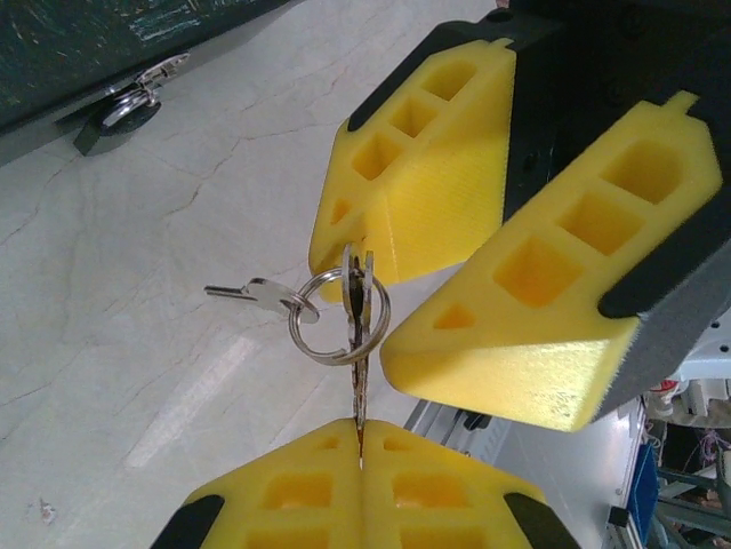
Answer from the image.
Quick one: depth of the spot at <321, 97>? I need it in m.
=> 0.310 m
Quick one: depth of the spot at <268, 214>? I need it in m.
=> 0.275 m
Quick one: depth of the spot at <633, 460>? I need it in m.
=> 0.840 m
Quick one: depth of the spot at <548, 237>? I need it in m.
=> 0.071 m
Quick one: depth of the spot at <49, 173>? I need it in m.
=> 0.194 m
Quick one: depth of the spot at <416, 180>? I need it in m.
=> 0.097 m
